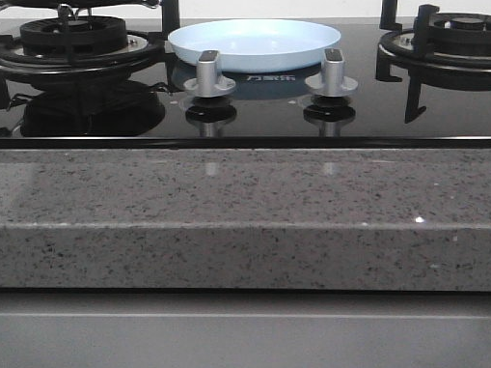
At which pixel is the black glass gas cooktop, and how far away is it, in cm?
(337, 102), 36.2 cm
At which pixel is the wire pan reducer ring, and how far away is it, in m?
(1, 6), 0.504 m
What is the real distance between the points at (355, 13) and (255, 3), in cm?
16.5
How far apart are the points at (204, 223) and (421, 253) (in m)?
0.110
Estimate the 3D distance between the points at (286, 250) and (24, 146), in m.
0.194
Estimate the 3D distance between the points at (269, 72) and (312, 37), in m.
0.139
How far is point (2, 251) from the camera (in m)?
0.242
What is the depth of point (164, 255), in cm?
24.2
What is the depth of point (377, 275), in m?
0.244
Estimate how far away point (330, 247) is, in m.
0.238
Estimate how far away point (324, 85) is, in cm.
35.0
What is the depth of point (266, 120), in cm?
85.9
